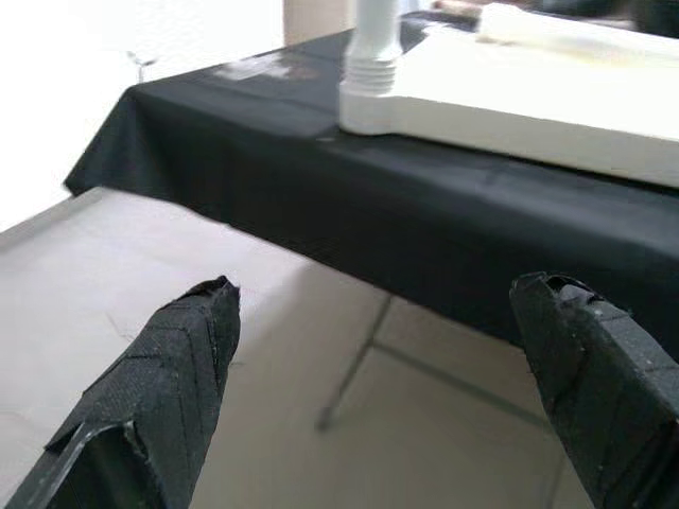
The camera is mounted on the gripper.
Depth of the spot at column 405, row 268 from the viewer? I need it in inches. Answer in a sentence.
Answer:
From the viewpoint of this photo, the spot at column 405, row 268 is 12.2 inches away.
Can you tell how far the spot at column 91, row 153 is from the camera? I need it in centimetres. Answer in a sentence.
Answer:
The z-distance from the camera to the spot at column 91, row 153 is 42.4 centimetres.
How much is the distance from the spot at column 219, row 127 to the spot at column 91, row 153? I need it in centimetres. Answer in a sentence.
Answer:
As the crow flies, the spot at column 219, row 127 to the spot at column 91, row 153 is 14.9 centimetres.
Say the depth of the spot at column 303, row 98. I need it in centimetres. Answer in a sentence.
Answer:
The camera sees the spot at column 303, row 98 at a depth of 43.1 centimetres.
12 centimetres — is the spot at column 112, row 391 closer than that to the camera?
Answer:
Yes
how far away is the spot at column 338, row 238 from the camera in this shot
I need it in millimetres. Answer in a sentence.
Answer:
The distance between the lens and the spot at column 338, row 238 is 335 millimetres.
